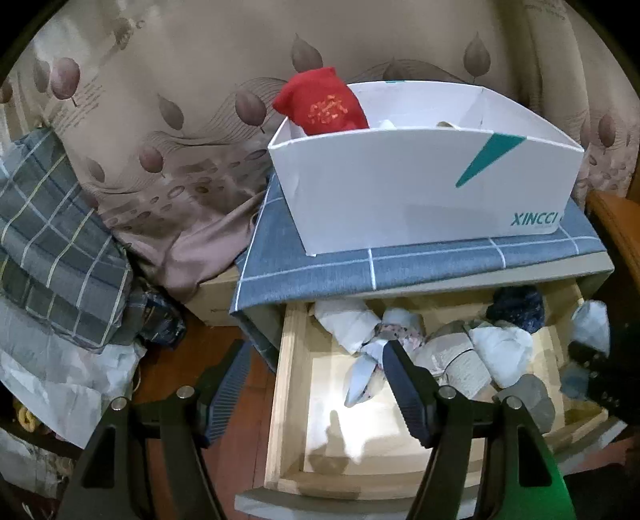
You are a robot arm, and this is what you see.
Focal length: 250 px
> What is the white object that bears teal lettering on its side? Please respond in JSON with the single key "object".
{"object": "box"}
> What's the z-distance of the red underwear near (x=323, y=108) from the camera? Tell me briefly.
It's roughly 170 millimeters from the lens.
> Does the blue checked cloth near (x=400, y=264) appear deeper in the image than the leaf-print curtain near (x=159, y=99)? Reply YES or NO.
NO
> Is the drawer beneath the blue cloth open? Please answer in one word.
Yes
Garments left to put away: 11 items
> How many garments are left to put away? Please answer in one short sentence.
There are 11 items left to put away.
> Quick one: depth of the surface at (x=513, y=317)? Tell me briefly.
The camera is 242 millimeters from the surface at (x=513, y=317).
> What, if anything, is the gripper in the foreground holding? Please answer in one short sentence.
The gripper is not holding anything.
